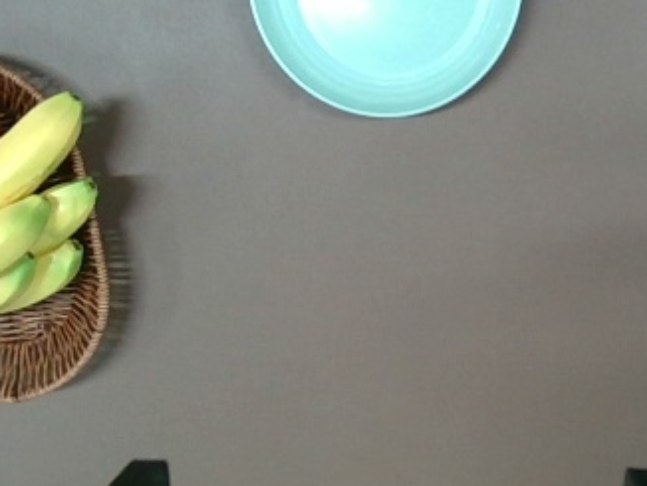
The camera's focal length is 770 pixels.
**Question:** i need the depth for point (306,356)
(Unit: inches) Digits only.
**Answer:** 25.8

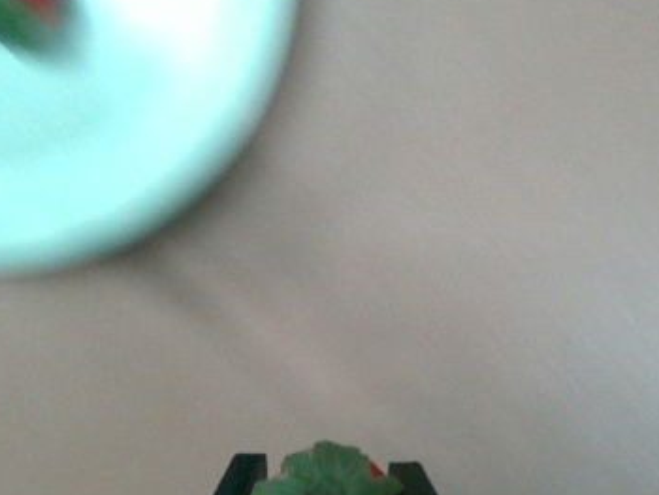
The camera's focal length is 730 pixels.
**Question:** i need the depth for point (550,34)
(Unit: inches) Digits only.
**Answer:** 9.6

